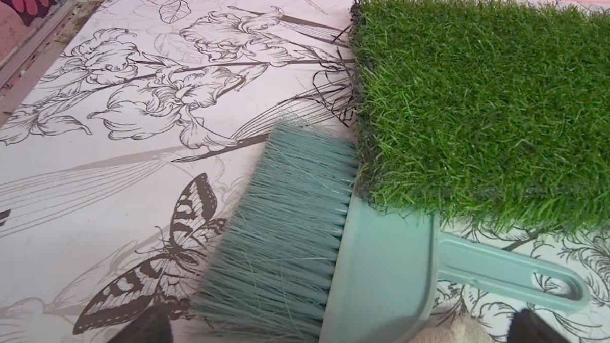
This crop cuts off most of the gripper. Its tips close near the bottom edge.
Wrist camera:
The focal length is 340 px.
- how far ahead of the gripper tips is the teal hand brush along its axis
A) 6.5 cm
B) 3.9 cm
- A
- What left-right shift would put the TCP in line with the teal hand brush in cm?
- 0.8 cm to the left
